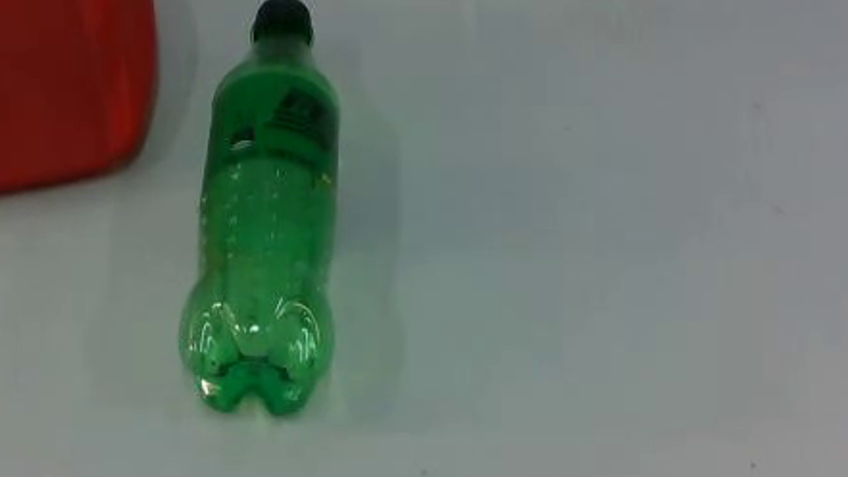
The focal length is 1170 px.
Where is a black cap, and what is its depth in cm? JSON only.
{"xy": [283, 14], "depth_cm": 59.5}
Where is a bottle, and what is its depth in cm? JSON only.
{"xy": [258, 316], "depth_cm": 45.4}
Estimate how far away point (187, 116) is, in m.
0.613
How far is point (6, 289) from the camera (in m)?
0.540
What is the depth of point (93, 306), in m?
0.530
